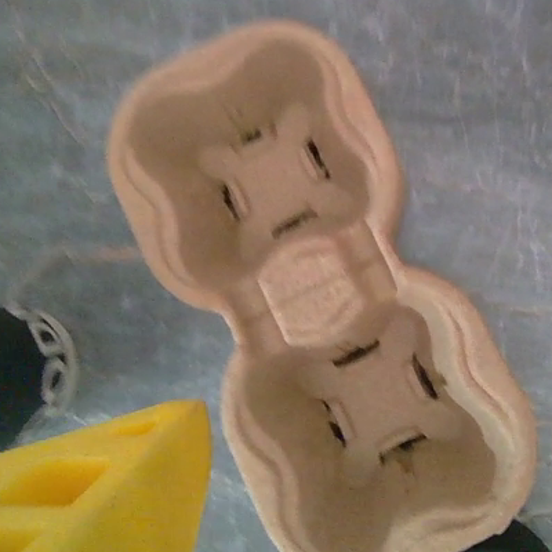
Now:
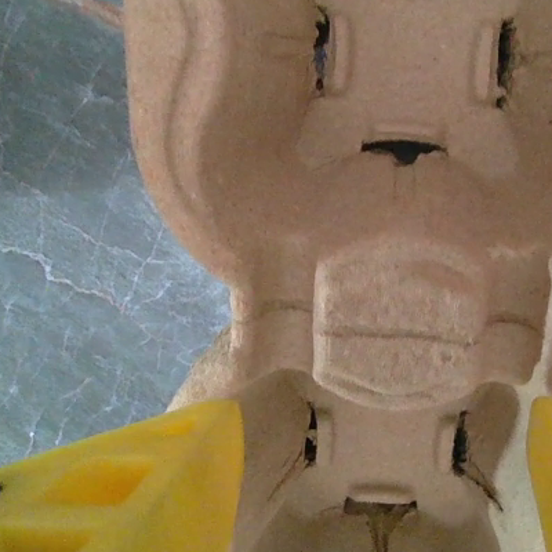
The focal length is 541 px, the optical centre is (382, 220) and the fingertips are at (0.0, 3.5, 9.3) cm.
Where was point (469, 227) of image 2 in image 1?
[327, 230]
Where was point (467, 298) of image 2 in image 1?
[330, 254]
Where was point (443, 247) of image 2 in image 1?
[309, 239]
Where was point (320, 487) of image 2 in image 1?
[360, 458]
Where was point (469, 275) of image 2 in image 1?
[326, 243]
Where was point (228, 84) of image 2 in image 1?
[182, 223]
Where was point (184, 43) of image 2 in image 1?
[154, 212]
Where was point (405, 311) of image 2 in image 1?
[306, 276]
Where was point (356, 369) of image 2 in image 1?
[300, 319]
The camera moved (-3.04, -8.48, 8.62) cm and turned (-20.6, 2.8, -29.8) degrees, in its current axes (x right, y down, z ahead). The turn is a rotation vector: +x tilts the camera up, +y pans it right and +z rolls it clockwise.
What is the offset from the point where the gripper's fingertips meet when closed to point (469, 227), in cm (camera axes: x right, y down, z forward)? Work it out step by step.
In image 1: (327, 230)
Lens distortion: small
With the camera's turn undone = (327, 230) rotated by (20.6, -2.8, 29.8) degrees = (351, -2)
Parallax in y = -2 - 227 = -229 px
Pixels from centre = -2 - 220 = -222 px
Depth = (focal length * move down - pixels from centre * move ahead) / parallax = (541 * (-8.48) - (-222) * 8.62) / (-229) = (-4587.68 - (-1913.64)) / (-229) = -2674.04 / (-229) = 11.7 cm
Right of the camera = (x - centre x) * depth / focal length = (469 - 382) * 11.7 / 541 = 1.9 cm
Down from the camera = (y - centre y) * depth / focal length = (227 - 220) * 11.7 / 541 = 0.2 cm
From the fingertips = (right, down, depth) - fingertips = (1.9, 0.2, 11.7) - (0.0, 3.5, 9.3) = (1.9, -3.3, 2.4) cm
Between the fingers? no
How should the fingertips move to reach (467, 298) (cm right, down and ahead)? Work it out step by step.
In image 1: (330, 254)
Lens distortion: small
With the camera's turn undone = (330, 254) rotated by (20.6, -2.8, 29.8) degrees = (342, 23)
Parallax in y = 23 - 298 = -275 px
Pixels from centre = 23 - 220 = -197 px
Depth = (focal length * move down - pixels from centre * move ahead) / parallax = (541 * (-8.48) - (-197) * 8.62) / (-275) = (-4587.68 - (-1698.14)) / (-275) = -2889.54 / (-275) = 10.5 cm
Right of the camera = (x - centre x) * depth / focal length = (467 - 382) * 10.5 / 541 = 1.6 cm
Down from the camera = (y - centre y) * depth / focal length = (298 - 220) * 10.5 / 541 = 1.5 cm
From the fingertips = (right, down, depth) - fingertips = (1.6, 1.5, 10.5) - (0.0, 3.5, 9.3) = (1.6, -2.0, 1.2) cm
Between the fingers? no
